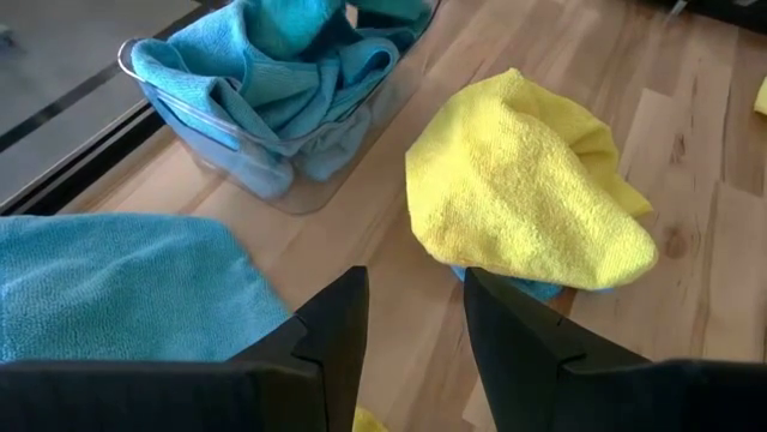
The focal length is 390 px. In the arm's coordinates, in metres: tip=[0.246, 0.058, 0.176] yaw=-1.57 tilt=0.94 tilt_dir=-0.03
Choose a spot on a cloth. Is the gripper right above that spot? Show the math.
Cloth: pixel (132, 287)
Where the gripper would land: (390, 400)
Gap right in the picture ≈ -0.179 m
Gap up in the picture ≈ 0.064 m
Picture right, in the arm's axes = (cos(yaw), sin(yaw)) = (cos(-1.57), sin(-1.57)) = (0.001, -1.000)
Picture up, in the arm's axes = (-sin(yaw), cos(yaw)) = (1.000, 0.001)
Move = gap right × picture right + gap up × picture up = -0.179 × (0.001, -1.000) + 0.064 × (1.000, 0.001) = (0.064, 0.179) m
New position = tip + move = (0.246, 0.058) + (0.064, 0.179) = (0.310, 0.237) m
Distance to move = √(0.064² + 0.179²) = 0.190 m
Lined up (within 0.02 m)? 0.190 ≥ 0.02, so no
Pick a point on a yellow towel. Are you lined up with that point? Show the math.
Yellow towel: pixel (523, 204)
Where the gripper would land: (390, 400)
Gap right in the picture ≈ 0.089 m
Gap up in the picture ≈ 0.113 m
Picture right, in the arm's axes = (cos(yaw), sin(yaw)) = (cos(-1.57), sin(-1.57)) = (0.001, -1.000)
Picture up, in the arm's axes = (-sin(yaw), cos(yaw)) = (1.000, 0.001)
Move = gap right × picture right + gap up × picture up = 0.089 × (0.001, -1.000) + 0.113 × (1.000, 0.001) = (0.113, -0.089) m
New position = tip + move = (0.246, 0.058) + (0.113, -0.089) = (0.359, -0.031) m
Distance to move = √(0.113² + (-0.089)²) = 0.144 m
Lined up (within 0.02 m)? 0.144 ≥ 0.02, so no
